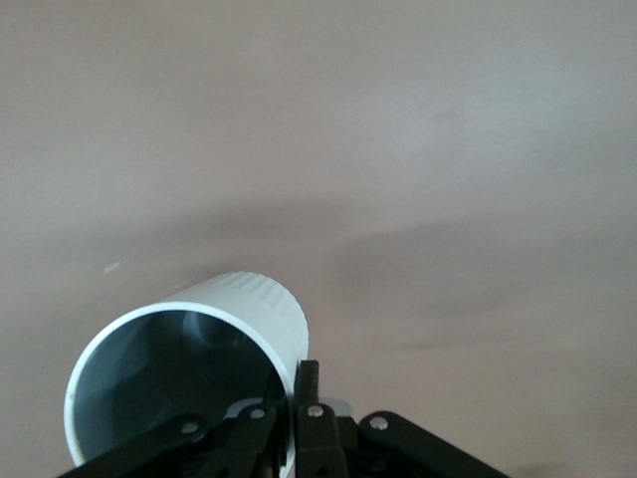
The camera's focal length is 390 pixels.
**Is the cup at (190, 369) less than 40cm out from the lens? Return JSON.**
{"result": true}

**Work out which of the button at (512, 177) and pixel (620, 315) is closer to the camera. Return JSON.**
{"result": null}

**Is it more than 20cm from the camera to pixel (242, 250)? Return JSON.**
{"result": true}

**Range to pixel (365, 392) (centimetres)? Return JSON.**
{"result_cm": 34.8}

